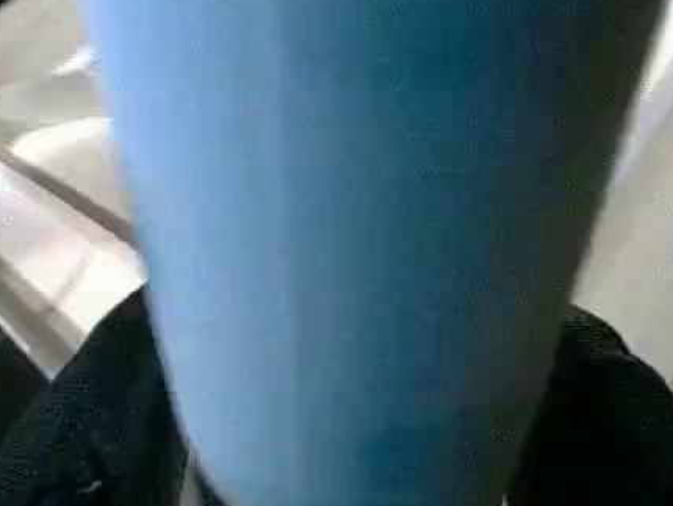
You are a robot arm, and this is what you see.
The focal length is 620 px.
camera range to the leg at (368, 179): 44 millimeters
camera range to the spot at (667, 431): 68 millimeters
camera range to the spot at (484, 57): 40 millimeters
